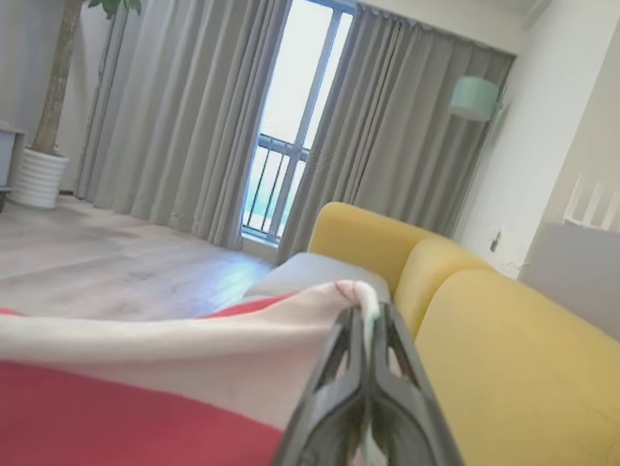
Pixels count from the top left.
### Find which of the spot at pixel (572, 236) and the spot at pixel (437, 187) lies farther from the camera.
the spot at pixel (437, 187)

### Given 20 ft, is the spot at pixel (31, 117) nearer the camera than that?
yep

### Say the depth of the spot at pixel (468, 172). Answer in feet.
11.5 ft

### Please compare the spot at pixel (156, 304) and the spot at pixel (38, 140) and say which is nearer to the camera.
the spot at pixel (156, 304)

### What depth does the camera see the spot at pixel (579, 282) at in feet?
3.8 ft

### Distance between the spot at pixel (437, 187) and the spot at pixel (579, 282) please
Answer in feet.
8.0 ft

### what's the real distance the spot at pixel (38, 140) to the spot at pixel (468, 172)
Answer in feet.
9.8 ft

